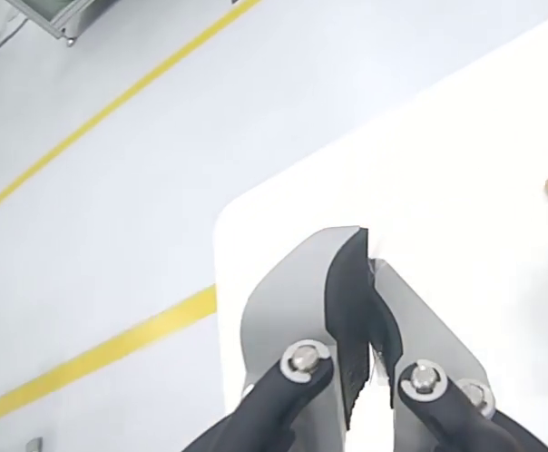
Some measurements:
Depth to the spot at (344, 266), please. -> Approximately 0.12 m
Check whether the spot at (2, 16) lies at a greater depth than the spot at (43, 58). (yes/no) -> Yes
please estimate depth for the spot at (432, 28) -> Approximately 1.44 m
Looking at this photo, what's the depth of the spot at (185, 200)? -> Approximately 1.87 m
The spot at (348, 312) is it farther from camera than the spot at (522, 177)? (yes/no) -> No
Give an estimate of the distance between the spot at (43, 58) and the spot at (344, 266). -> Approximately 4.27 m
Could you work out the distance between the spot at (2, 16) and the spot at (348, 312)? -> Approximately 6.22 m
